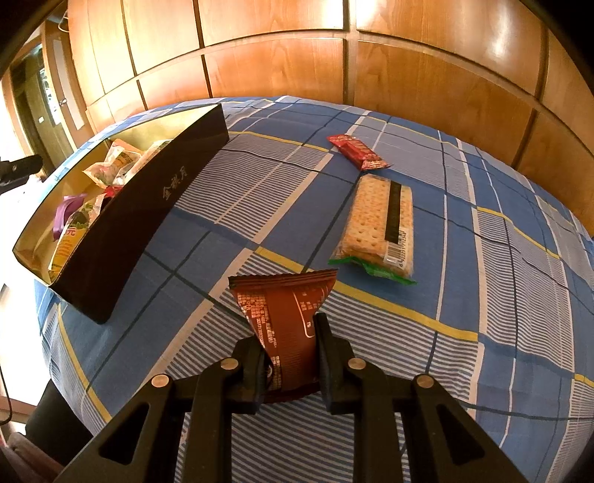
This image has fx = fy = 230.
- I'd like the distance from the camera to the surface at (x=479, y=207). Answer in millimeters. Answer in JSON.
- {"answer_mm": 185}
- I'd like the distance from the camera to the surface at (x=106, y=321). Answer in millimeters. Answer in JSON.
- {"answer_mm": 121}
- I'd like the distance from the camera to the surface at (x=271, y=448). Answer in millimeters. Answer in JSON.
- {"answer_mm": 83}
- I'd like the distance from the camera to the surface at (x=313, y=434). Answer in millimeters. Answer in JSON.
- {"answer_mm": 87}
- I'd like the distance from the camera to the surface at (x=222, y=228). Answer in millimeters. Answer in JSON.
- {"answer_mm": 170}
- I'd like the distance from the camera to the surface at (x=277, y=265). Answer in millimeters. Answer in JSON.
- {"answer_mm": 149}
